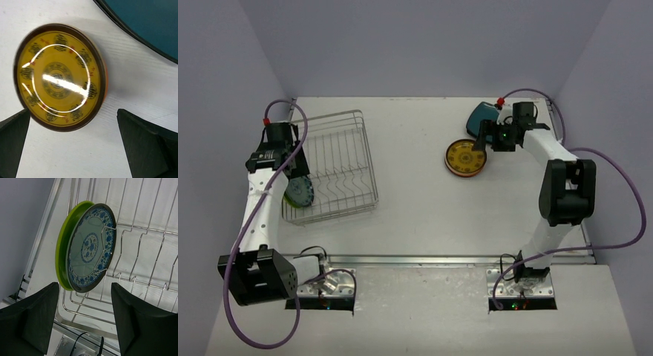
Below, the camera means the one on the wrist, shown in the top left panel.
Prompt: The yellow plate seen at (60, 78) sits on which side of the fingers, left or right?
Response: Left.

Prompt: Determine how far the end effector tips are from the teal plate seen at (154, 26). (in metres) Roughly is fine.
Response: 0.13 m.

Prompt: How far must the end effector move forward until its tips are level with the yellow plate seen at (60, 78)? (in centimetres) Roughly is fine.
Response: 7 cm.

